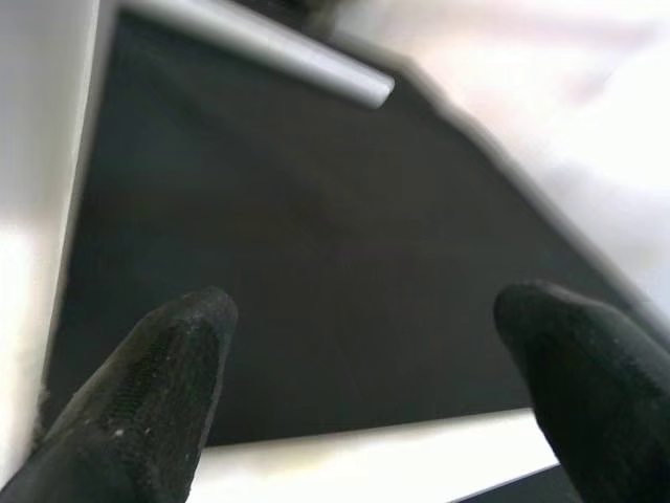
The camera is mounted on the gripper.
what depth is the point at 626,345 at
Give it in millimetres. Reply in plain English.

Measured from the camera, the point at 626,345 is 67 millimetres away.

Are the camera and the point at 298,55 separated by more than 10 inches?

yes

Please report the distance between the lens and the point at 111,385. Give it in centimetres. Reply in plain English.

From the lens, the point at 111,385 is about 6.4 centimetres away.

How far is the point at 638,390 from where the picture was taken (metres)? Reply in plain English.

The camera sees the point at 638,390 at a depth of 0.061 metres.

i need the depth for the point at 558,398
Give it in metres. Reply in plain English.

Along the camera's viewing axis, the point at 558,398 is 0.076 metres out.

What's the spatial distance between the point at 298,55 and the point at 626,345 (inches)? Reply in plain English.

The actual distance between the point at 298,55 and the point at 626,345 is close to 20.6 inches.

